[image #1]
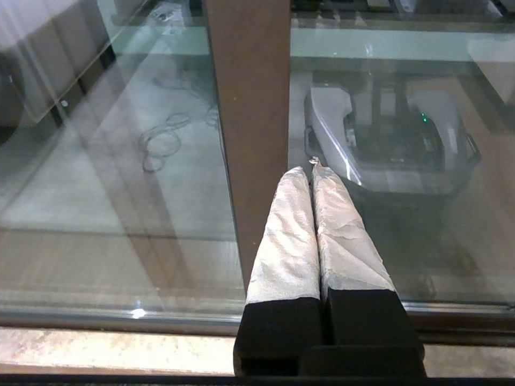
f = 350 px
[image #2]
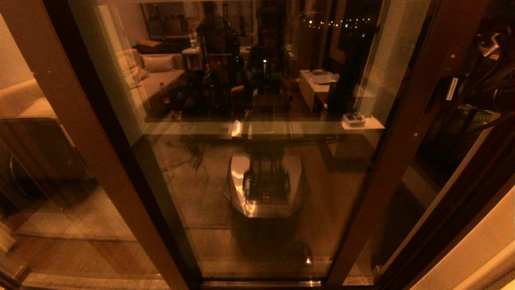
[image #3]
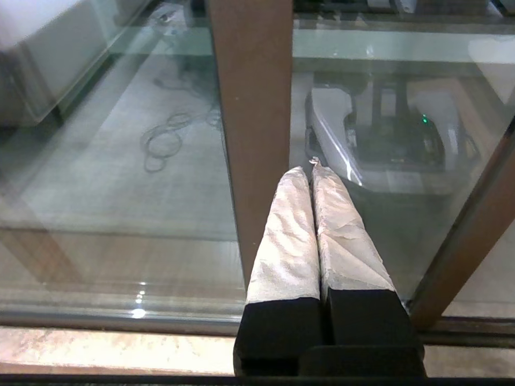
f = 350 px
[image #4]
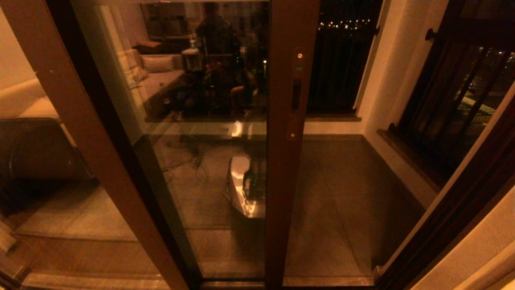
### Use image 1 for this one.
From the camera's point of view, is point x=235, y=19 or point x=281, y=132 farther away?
As for point x=281, y=132 and point x=235, y=19, the farther away is point x=281, y=132.

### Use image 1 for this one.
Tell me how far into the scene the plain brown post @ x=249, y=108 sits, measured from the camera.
The camera is separated from the plain brown post @ x=249, y=108 by 0.380 metres.

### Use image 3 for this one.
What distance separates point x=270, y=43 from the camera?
The distance between the lens and point x=270, y=43 is 0.327 metres.

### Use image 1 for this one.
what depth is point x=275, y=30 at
The distance between the lens and point x=275, y=30 is 0.317 metres.

